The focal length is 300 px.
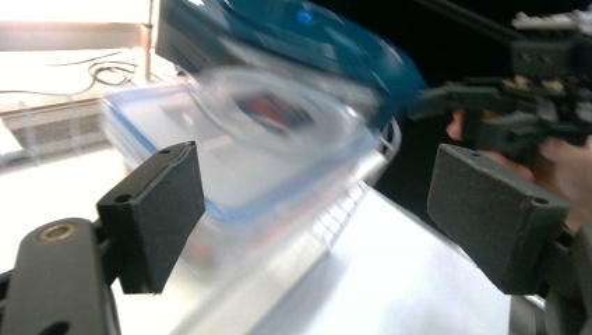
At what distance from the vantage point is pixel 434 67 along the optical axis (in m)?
0.935

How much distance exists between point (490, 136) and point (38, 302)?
0.813 feet

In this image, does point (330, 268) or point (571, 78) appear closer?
point (571, 78)

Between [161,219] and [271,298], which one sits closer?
[161,219]

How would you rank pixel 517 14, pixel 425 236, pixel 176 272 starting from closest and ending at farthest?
pixel 176 272, pixel 425 236, pixel 517 14

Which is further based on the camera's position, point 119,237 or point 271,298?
point 271,298

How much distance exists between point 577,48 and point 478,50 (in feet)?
2.473

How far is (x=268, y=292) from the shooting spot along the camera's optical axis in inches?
15.48

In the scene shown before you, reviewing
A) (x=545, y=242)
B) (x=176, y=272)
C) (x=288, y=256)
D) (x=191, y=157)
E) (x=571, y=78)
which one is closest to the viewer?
(x=545, y=242)

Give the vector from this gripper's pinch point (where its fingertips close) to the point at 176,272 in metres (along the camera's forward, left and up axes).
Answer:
(0.261, 0.157, -0.125)

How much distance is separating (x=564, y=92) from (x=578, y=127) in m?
0.041

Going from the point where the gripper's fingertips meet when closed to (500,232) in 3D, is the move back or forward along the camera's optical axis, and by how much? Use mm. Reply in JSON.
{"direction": "back", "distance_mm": 40}

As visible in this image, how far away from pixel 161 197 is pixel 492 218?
84mm

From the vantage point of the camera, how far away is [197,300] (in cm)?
35.5

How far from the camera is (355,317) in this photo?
0.422 m

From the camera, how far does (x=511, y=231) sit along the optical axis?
0.228ft

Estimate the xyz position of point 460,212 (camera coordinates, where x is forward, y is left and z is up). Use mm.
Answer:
(86, -47, -13)

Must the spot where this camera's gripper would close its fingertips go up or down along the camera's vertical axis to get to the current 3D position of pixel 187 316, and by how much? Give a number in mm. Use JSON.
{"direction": "down", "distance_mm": 162}

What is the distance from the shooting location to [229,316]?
0.354m

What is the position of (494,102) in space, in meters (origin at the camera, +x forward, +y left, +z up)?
(0.279, -0.186, 0.060)

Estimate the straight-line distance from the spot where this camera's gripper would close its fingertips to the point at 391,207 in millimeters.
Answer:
586

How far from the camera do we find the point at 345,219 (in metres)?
0.567

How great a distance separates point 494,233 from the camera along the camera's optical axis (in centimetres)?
7.4

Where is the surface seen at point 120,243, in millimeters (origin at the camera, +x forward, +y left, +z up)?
(71, 41, -18)

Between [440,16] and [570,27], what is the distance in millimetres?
752

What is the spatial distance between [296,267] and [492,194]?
392mm

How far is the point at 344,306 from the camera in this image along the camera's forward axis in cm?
43.0
